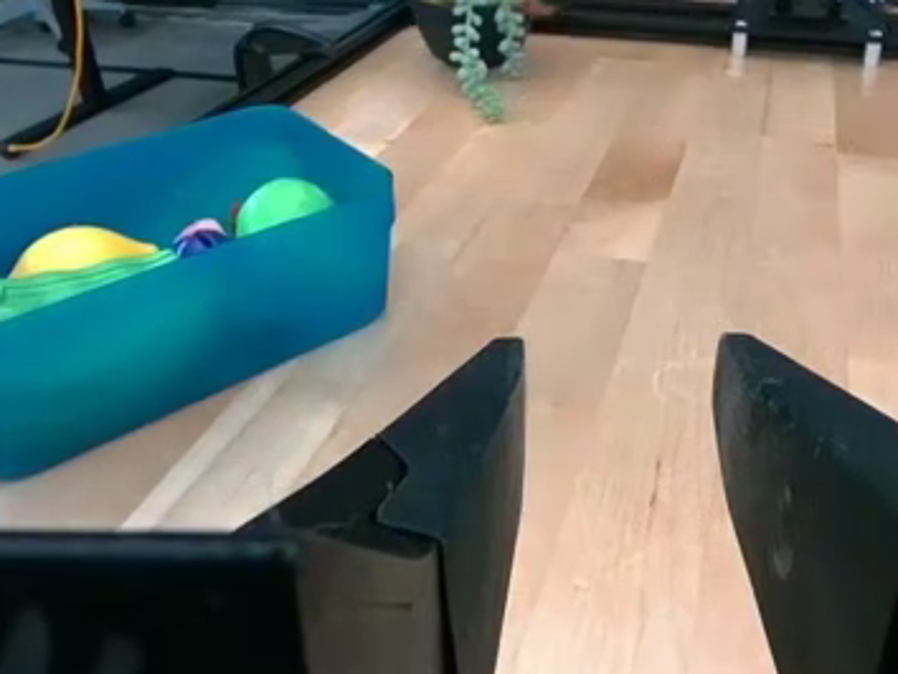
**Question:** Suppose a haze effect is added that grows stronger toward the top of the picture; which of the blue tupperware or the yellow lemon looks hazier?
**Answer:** The yellow lemon.

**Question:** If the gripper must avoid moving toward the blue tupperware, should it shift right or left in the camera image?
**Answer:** Right.

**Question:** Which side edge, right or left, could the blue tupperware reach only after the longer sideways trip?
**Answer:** Right.

